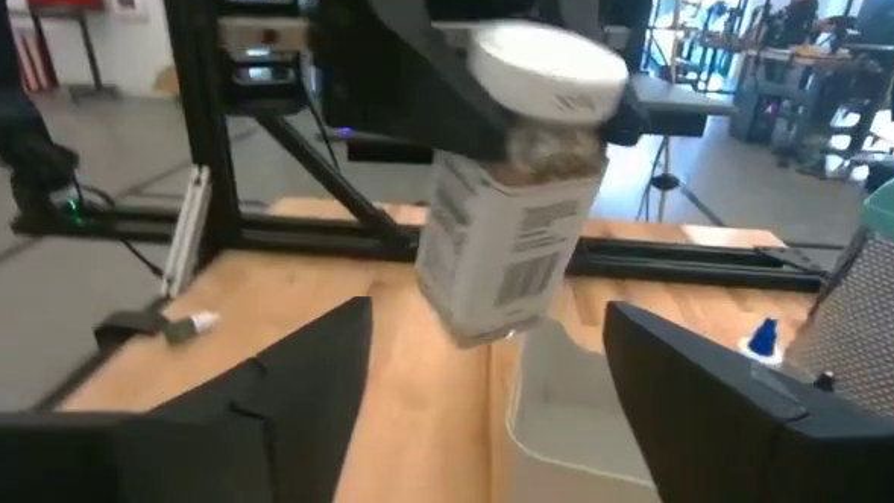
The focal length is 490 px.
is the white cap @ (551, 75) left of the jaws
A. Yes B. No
B. No
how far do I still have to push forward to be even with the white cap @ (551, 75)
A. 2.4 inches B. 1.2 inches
B. 1.2 inches
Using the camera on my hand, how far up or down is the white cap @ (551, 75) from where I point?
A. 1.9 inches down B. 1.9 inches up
B. 1.9 inches up
